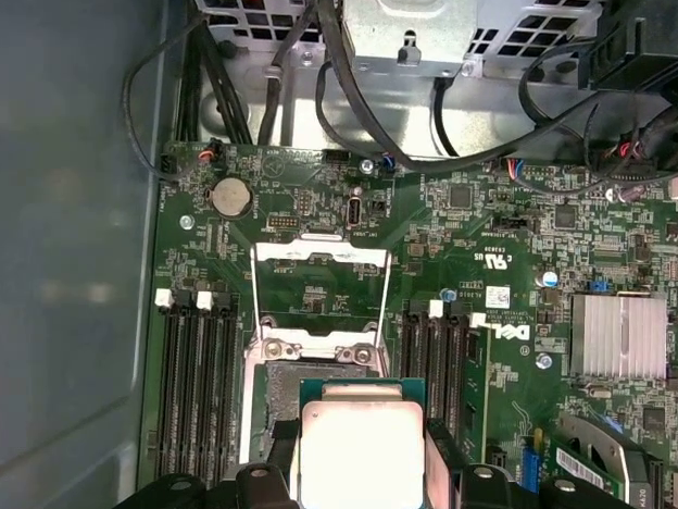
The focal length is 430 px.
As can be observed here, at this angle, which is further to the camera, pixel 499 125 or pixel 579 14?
pixel 499 125

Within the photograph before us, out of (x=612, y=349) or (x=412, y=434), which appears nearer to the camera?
(x=412, y=434)

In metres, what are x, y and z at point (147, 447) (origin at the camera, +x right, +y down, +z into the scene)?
(-0.099, 0.100, 0.220)

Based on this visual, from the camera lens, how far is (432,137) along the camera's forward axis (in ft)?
0.818

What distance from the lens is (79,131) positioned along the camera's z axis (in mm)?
162

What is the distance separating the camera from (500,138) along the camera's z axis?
9.88 inches

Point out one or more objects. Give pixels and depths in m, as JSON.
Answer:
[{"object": "cpu", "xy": [362, 450], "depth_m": 0.145}]

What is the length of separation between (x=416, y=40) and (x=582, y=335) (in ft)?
0.545

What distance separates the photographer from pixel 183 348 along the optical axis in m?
0.222

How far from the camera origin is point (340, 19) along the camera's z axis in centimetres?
16.4

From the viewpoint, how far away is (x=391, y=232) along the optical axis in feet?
0.761

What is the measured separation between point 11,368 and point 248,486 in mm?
91

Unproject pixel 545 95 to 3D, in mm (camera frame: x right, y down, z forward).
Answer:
(122, -94, 254)

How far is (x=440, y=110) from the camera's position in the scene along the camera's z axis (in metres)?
0.241

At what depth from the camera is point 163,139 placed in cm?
23.4

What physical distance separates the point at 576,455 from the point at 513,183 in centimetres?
13.6

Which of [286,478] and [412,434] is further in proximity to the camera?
[412,434]

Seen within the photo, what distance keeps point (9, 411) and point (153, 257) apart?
0.108m
